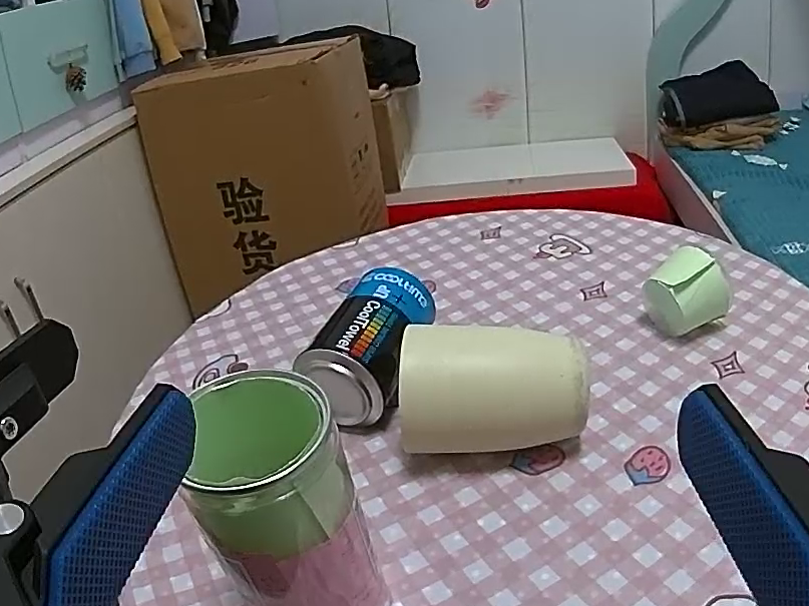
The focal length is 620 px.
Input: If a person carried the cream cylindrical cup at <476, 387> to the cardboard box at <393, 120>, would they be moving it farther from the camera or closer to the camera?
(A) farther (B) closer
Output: A
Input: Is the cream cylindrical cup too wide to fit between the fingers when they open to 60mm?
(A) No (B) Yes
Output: B
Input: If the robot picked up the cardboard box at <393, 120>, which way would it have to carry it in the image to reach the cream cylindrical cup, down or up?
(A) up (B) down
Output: B
